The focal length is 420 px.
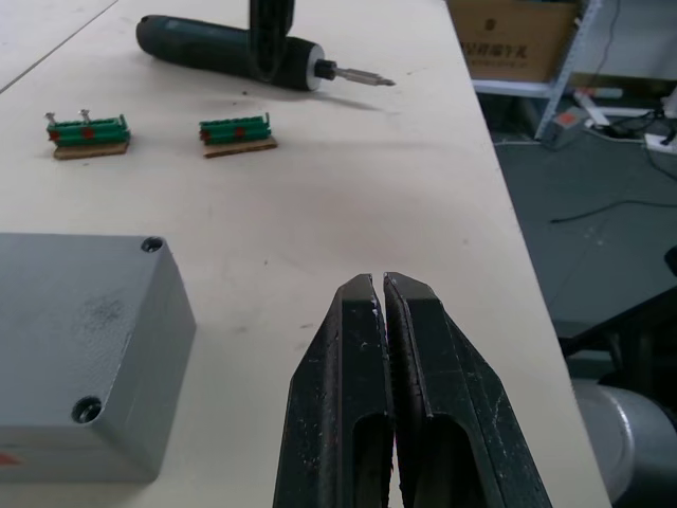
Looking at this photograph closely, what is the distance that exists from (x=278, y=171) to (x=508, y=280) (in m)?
0.159

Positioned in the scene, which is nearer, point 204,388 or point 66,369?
point 66,369

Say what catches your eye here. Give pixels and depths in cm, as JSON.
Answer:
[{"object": "lid", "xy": [62, 319], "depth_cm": 13.1}]

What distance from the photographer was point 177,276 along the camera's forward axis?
168mm

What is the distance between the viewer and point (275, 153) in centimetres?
29.3

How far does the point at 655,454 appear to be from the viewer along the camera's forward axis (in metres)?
0.263

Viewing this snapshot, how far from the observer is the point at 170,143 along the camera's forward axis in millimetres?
292

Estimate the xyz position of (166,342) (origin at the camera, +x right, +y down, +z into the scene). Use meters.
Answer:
(-0.066, 0.035, 0.158)

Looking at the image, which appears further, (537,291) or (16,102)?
(16,102)

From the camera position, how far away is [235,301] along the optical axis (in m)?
0.206

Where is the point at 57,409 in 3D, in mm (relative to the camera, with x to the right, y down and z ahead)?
(-76, 43, 111)

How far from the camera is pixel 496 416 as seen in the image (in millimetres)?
61

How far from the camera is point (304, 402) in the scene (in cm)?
6.3

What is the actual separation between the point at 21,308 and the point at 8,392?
30 mm

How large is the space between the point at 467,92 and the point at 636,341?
1.342 feet

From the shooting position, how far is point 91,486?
145 millimetres

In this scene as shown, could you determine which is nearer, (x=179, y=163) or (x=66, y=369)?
(x=66, y=369)
